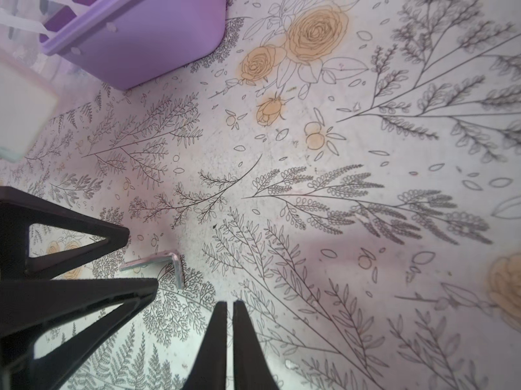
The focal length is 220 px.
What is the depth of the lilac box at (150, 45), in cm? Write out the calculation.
Physical size ≈ 14.1 cm
Edges: (41, 45), (218, 45)
Size in the image = 218 - 41 = 177 px
Distance from the camera = focal length * physical size / size in the image = 220 * 14.1 / 177 = 17.5 cm
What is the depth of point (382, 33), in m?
0.127
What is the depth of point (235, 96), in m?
0.168
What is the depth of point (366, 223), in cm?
11.3
